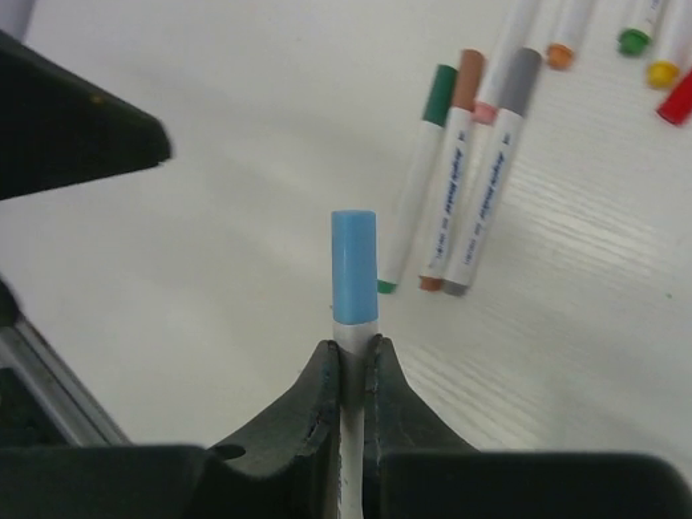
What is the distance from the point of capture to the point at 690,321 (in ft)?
0.646

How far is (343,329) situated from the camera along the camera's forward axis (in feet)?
0.461

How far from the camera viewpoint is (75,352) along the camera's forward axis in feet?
1.512

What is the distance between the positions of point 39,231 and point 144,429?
9.73 inches

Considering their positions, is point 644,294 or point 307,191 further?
point 307,191

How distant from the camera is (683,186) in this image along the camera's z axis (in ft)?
0.668

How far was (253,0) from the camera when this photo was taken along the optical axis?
37.3 centimetres

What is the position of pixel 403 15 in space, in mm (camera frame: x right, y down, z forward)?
(32, -136, 296)

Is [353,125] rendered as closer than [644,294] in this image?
No

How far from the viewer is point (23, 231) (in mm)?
541

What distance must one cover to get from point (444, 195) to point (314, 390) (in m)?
0.178

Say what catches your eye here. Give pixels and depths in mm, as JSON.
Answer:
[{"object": "pen", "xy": [353, 279], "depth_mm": 140}]

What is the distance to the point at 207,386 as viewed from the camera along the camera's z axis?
1.174 feet

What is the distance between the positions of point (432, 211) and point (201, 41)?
0.802 feet

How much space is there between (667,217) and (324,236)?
0.178 metres

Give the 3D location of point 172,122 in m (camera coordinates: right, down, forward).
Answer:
(-0.133, -0.104, 0.414)

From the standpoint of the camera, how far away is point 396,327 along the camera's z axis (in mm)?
276

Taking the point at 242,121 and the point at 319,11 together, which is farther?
the point at 242,121
